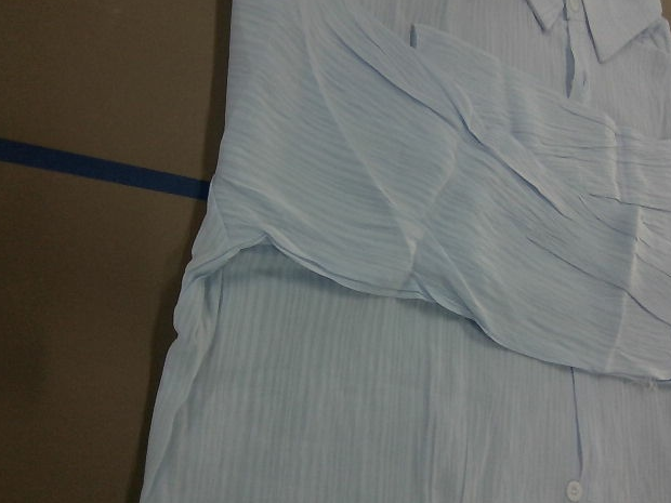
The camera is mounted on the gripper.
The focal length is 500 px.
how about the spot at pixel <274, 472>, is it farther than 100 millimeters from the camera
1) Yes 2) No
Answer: 1) Yes
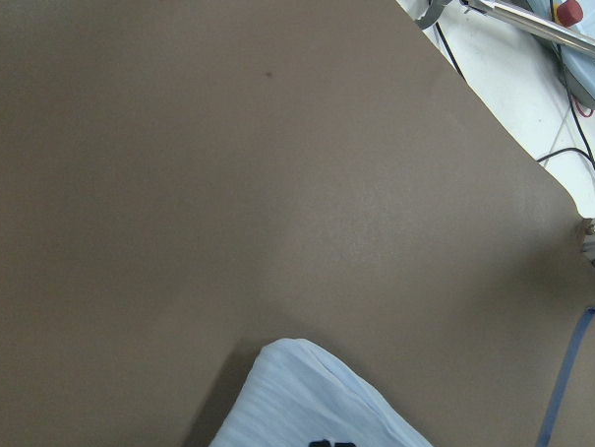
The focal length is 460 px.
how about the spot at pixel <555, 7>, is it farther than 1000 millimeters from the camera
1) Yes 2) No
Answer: 2) No
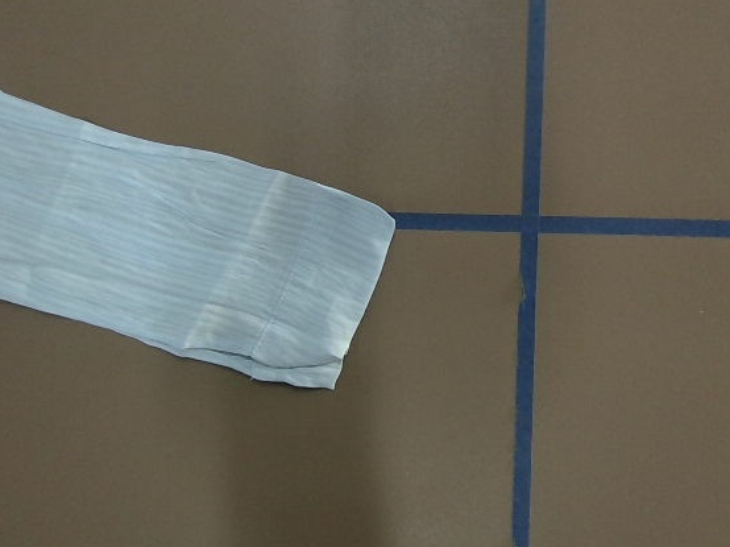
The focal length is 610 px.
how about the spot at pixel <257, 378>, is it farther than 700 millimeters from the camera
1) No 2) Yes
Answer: 1) No
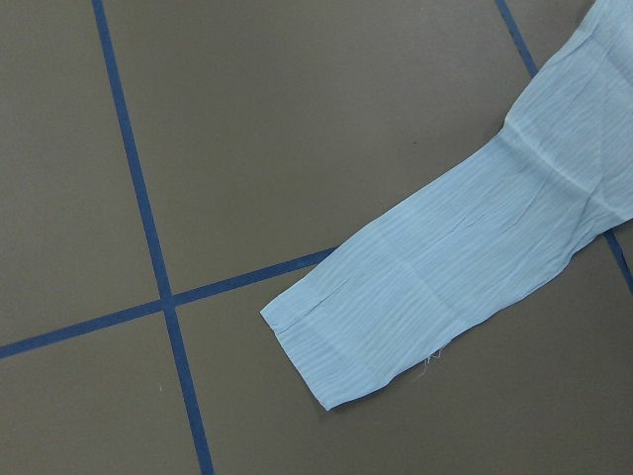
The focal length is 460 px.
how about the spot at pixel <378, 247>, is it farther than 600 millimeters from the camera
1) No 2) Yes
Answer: 1) No
